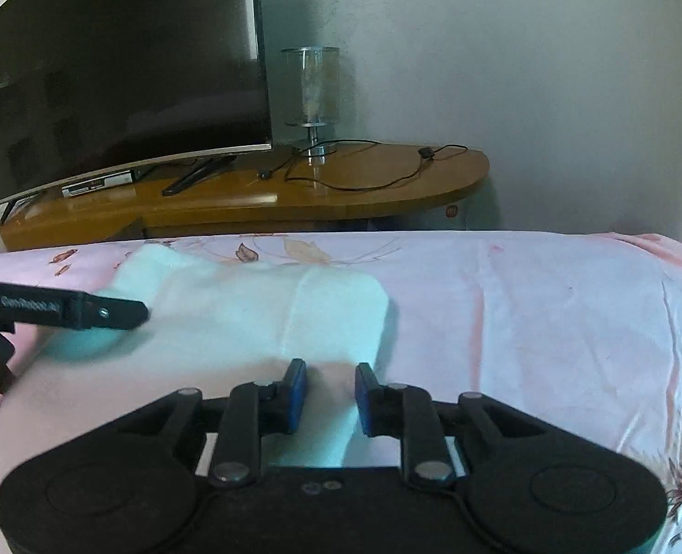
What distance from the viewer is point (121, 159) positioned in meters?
0.702

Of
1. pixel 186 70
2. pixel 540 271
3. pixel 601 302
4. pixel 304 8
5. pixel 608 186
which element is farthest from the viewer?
pixel 608 186

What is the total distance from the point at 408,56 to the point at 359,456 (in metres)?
0.933

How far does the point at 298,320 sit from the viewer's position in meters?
0.174

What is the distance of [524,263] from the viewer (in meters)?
0.263

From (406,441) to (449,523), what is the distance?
1.03 inches

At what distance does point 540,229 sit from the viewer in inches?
39.44

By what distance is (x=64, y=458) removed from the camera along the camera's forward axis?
4.5 centimetres

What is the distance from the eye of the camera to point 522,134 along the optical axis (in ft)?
2.778

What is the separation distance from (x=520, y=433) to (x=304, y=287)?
0.456ft

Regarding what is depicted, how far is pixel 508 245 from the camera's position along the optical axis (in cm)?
28.8

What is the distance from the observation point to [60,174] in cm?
71.4

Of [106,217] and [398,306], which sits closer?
[398,306]

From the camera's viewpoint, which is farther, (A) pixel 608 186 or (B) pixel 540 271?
(A) pixel 608 186

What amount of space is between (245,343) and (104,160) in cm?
84.4

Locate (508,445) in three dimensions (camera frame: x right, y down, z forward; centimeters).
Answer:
(3.5, 3.5, 6.0)

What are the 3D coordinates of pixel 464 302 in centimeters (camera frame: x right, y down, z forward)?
(8.3, 1.7, 22.3)

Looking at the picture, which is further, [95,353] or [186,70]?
[186,70]

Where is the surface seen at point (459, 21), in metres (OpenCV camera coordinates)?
(0.316, -0.679, 0.690)

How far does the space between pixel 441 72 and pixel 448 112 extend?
11.8 cm

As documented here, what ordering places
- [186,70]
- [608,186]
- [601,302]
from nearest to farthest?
[601,302]
[186,70]
[608,186]

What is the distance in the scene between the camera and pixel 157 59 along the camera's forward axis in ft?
1.854

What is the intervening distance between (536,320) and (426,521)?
20.1 cm
